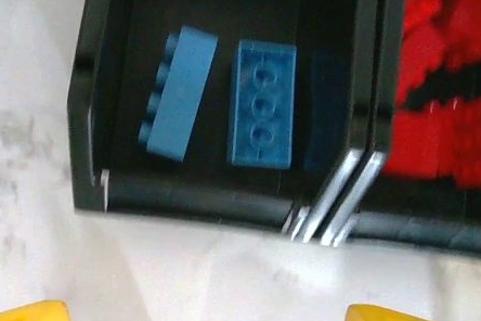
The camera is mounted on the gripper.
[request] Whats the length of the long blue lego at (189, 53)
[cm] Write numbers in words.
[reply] seven centimetres
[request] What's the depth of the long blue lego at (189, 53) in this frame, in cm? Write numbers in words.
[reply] twenty-one centimetres
